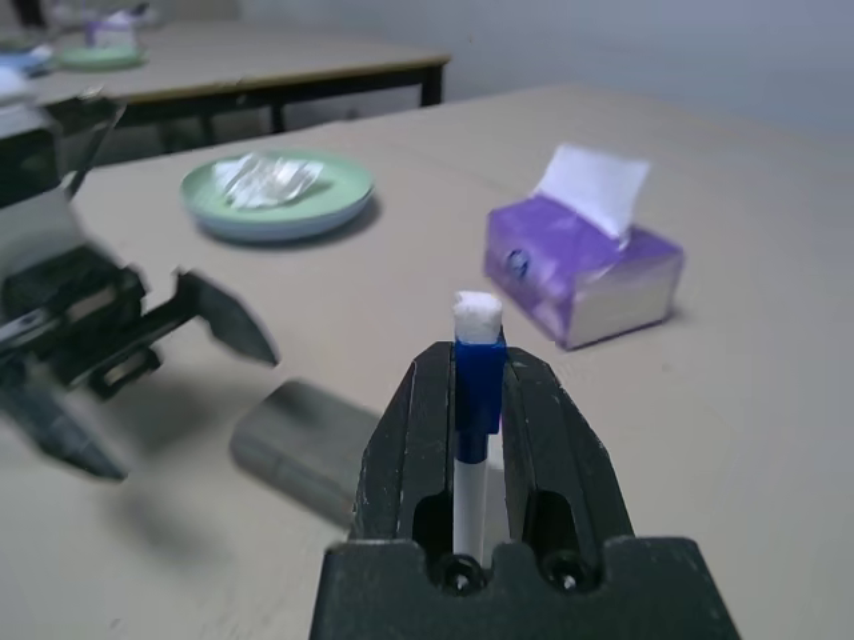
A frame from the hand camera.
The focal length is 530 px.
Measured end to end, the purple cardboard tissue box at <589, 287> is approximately fourteen centimetres.
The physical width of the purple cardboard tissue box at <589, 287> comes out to eight centimetres.
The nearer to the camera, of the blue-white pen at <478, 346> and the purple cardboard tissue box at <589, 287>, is the blue-white pen.
